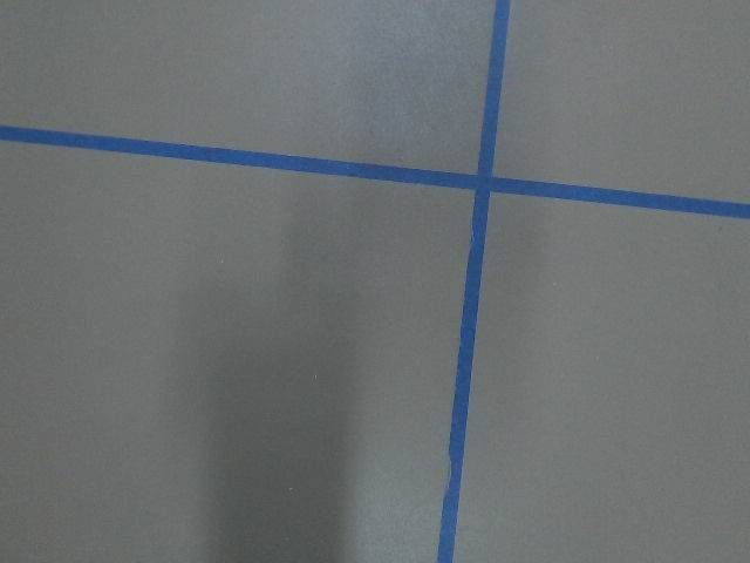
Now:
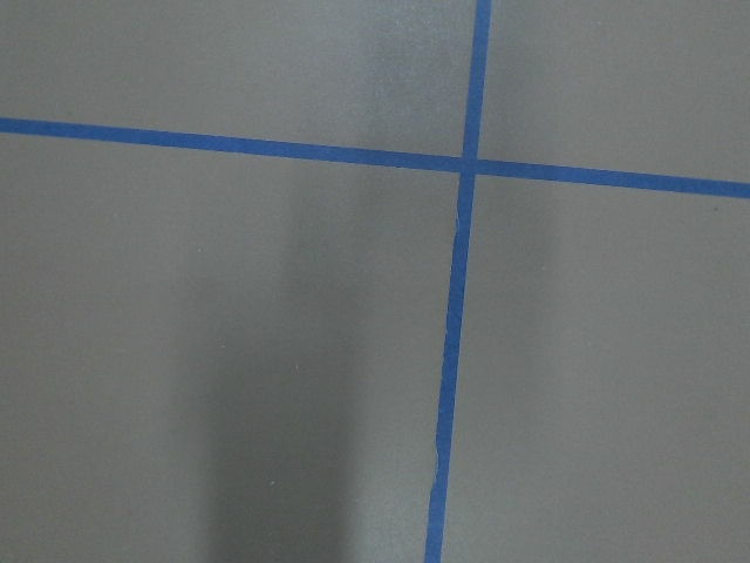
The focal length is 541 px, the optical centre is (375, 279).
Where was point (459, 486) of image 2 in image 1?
[471, 493]
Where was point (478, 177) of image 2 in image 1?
[493, 195]
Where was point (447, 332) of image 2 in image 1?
[460, 344]
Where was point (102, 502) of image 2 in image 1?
[122, 506]
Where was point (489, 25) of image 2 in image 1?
[505, 47]
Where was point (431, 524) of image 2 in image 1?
[443, 530]
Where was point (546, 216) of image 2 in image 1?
[558, 233]
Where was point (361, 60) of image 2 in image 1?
[381, 79]
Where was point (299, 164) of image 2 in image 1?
[319, 179]
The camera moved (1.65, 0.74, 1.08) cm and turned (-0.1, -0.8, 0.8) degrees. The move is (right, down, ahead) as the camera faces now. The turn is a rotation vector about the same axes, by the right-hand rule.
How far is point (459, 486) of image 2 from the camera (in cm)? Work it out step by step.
In image 1: (471, 493)
Lens distortion: small
Corrected for the turn = (471, 493) rotated by (0.1, 0.8, -0.8) degrees = (482, 491)
Disparity in x = 482 - 459 = 23 px
Pixels from centre = 482 - 375 = 107 px
Depth = (focal length * move right - pixels from centre * move ahead) / disparity = (541 * 1.65 - 107 * 1.08) / 23 = (892.65 - 115.56) / 23 = 777.09 / 23 = 33.8 cm
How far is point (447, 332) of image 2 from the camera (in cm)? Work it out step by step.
In image 1: (460, 344)
Lens distortion: small
Corrected for the turn = (460, 344) rotated by (0.1, 0.8, -0.8) degrees = (469, 342)
Disparity in x = 469 - 447 = 22 px
Pixels from centre = 469 - 375 = 94 px
Depth = (focal length * move right - pixels from centre * move ahead) / disparity = (541 * 1.65 - 94 * 1.08) / 22 = (892.65 - 101.52) / 22 = 791.13 / 22 = 36.0 cm
